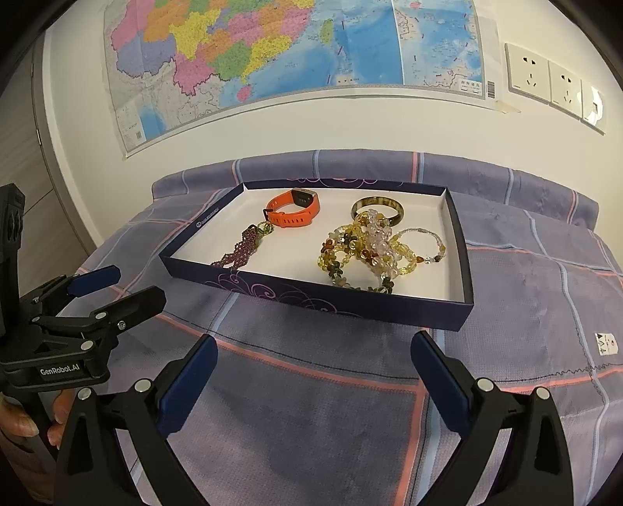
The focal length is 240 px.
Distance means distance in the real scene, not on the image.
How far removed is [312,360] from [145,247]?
0.316 meters

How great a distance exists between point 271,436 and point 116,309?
0.376 ft

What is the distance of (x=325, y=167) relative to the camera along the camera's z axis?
372 mm

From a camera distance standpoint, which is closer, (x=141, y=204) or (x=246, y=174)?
(x=246, y=174)

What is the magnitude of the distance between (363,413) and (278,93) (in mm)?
447

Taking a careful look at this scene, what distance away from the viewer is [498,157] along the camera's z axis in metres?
0.269

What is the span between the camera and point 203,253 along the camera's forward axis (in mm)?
265

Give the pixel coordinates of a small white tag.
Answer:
[606, 345]

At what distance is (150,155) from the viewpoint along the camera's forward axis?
1.613ft

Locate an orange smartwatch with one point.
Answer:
(294, 210)

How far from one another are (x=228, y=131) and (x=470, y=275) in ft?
1.554

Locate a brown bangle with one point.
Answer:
(377, 208)

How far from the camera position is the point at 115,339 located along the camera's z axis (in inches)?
3.54

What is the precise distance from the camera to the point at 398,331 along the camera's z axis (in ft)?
0.514

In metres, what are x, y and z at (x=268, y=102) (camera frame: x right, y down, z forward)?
(-0.079, -0.294, 0.343)

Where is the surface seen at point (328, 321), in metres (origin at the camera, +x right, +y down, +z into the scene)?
(0.011, 0.039, 0.174)

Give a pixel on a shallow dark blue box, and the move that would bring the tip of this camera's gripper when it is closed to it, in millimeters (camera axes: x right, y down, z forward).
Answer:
[312,298], offset (-2, -15, 43)

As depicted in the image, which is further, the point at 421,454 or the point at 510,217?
the point at 510,217

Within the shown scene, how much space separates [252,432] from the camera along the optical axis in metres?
0.117

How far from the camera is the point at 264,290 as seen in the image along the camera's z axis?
188mm

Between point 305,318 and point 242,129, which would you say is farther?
point 242,129
